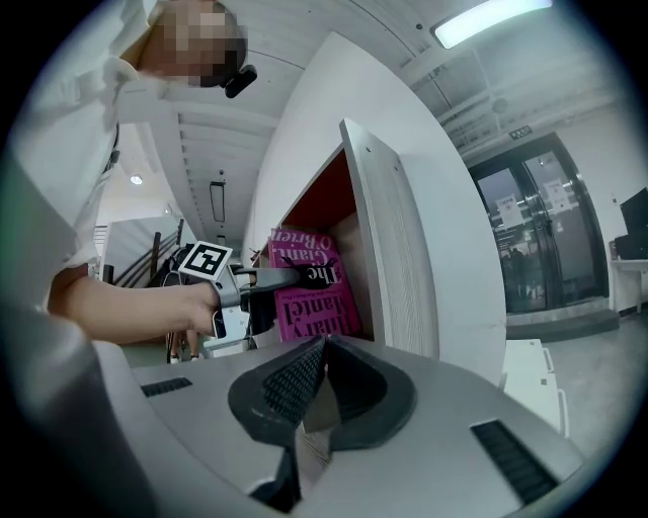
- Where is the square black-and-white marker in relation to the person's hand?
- The marker is just above the person's hand.
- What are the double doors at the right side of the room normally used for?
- They are used for going in and out of the room.
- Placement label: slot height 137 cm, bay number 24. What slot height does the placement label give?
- 137 cm
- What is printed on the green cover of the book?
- The cover is pink, not green, with black lettering.
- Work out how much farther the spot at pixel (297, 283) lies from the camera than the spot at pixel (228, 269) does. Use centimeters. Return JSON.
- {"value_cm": 7.3}
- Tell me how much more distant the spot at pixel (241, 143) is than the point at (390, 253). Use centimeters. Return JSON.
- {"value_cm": 133.5}
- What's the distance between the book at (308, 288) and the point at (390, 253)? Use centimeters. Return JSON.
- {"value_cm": 18.7}
